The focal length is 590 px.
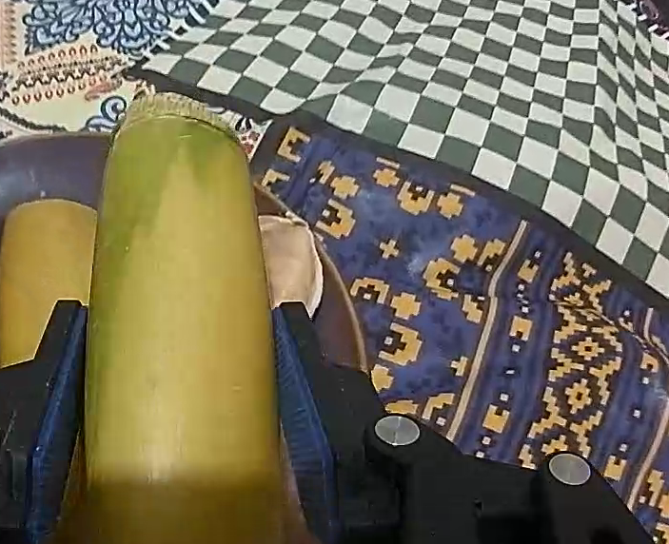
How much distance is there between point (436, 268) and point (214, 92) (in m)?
0.113

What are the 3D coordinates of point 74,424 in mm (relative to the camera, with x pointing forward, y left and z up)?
(92, 43, -28)

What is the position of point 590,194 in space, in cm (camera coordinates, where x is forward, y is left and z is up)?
(21.3, -10.1, 2.5)

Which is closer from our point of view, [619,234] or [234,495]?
[234,495]

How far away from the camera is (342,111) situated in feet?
0.726

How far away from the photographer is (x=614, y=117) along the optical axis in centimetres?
24.6

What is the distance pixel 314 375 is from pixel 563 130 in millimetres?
178

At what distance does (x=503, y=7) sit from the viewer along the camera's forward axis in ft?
0.940

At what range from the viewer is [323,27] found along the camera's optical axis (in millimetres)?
256

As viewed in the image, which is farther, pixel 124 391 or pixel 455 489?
pixel 124 391

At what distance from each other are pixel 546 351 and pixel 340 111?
0.117 meters

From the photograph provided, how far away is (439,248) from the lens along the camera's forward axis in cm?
19.9

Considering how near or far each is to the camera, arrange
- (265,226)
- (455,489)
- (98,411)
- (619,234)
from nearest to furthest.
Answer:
1. (455,489)
2. (98,411)
3. (265,226)
4. (619,234)

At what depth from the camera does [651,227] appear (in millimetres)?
217

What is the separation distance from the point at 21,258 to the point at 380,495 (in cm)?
11.8

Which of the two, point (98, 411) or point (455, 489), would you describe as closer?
point (455, 489)

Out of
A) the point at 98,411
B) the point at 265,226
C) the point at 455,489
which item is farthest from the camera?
the point at 265,226

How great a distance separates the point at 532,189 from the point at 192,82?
0.142m

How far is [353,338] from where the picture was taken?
0.523ft

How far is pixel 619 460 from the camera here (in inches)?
6.59

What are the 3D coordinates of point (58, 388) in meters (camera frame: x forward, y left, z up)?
(0.084, 0.042, -0.019)

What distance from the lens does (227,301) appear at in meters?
0.107

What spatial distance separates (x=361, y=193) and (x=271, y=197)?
1.39 inches
